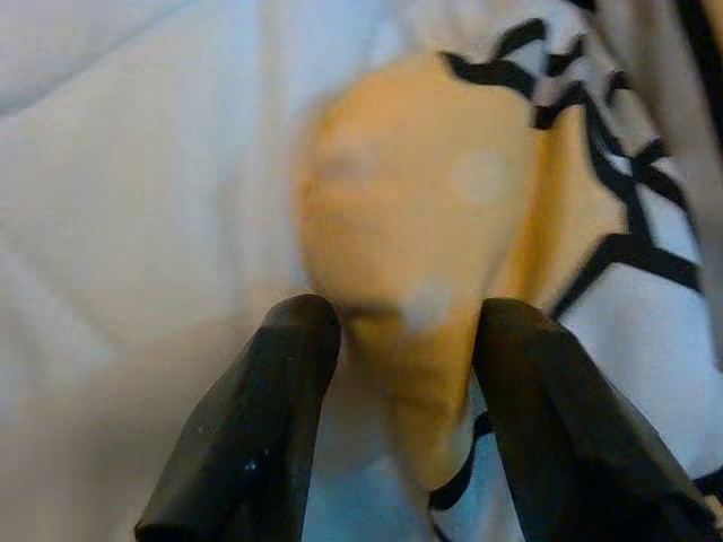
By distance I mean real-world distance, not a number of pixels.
From the point at (470, 370) to the point at (22, 263) it is 9 centimeters.
The point at (446, 337) lies at a distance from the point at (497, 108) of about 5 centimeters.
The distance from the camera to the point at (252, 98) is 11 centimeters.
From the look of it, the point at (497, 108) is 10 centimeters from the camera.
In the real scene, the point at (252, 98) and the point at (452, 375) are separated by 8 centimeters, point to point.
